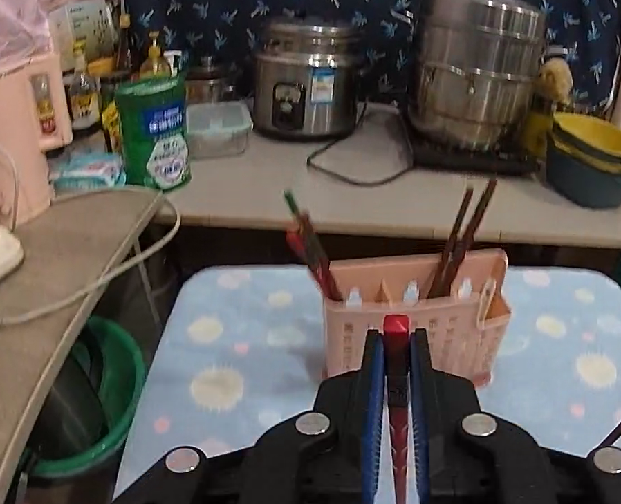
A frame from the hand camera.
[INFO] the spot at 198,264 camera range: 88.2 centimeters
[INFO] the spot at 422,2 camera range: 73.0 centimeters
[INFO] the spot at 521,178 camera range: 82.6 centimeters
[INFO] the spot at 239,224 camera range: 67.4 centimeters
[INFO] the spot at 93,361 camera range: 67.3 centimeters
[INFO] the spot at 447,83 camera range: 73.7 centimeters
